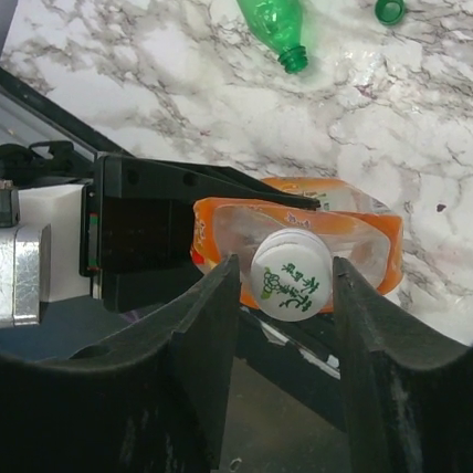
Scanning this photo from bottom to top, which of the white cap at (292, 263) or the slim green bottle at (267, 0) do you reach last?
the slim green bottle
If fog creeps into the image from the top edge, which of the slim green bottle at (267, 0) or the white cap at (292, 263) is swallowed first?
the slim green bottle
